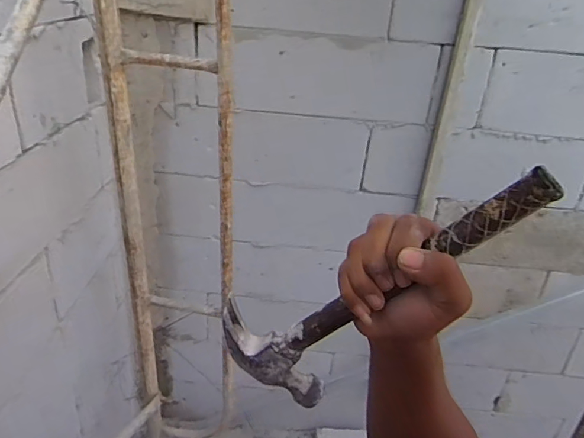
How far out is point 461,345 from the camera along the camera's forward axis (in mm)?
1721

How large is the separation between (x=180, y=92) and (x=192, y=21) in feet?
0.605

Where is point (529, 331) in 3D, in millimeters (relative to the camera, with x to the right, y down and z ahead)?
(807, 383, 1613)

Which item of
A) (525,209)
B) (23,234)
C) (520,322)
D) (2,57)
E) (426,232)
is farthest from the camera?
(520,322)

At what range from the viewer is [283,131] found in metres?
1.324

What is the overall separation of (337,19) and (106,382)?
3.996 feet

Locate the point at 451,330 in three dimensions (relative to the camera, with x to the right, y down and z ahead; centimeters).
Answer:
(59.2, 41.6, 176.1)

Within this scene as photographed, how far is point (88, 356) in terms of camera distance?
125.1 cm

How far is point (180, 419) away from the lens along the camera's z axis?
6.291 feet

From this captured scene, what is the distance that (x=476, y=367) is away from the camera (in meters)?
1.774

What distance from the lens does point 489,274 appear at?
1561 millimetres

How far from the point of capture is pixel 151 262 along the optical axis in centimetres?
158.5

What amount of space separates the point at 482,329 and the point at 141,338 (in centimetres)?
117.4

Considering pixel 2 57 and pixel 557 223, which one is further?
pixel 557 223

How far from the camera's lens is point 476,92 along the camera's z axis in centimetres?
123.8

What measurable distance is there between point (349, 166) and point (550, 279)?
2.611 ft

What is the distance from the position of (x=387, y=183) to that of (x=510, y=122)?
0.369m

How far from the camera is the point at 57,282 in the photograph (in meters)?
1.045

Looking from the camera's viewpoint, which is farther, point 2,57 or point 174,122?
point 174,122

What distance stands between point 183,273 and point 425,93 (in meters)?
0.936

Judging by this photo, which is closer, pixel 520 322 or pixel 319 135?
pixel 319 135

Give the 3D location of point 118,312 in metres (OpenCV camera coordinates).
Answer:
(-0.541, 0.291, 1.447)

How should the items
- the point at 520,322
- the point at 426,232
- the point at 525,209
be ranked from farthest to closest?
the point at 520,322 → the point at 426,232 → the point at 525,209
